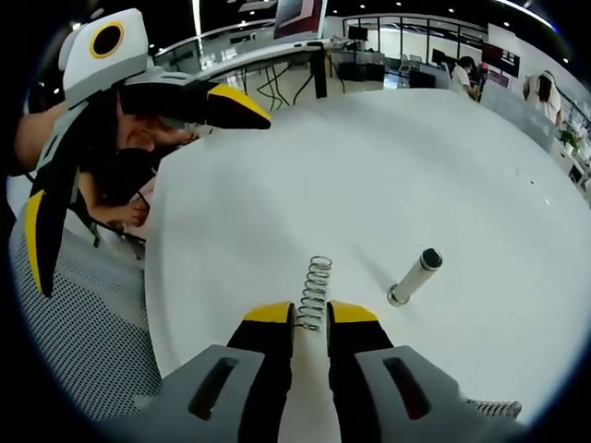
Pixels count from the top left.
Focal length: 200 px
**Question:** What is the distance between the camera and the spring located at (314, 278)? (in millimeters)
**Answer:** 138

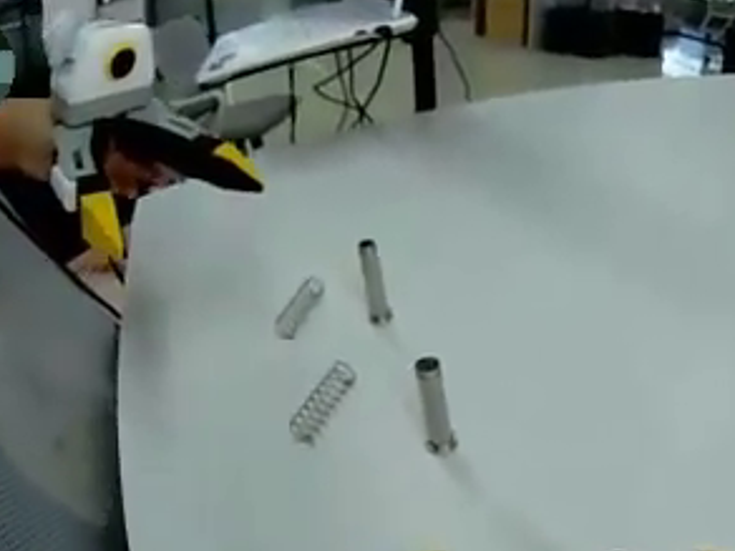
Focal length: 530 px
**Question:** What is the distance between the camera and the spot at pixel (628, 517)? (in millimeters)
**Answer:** 206

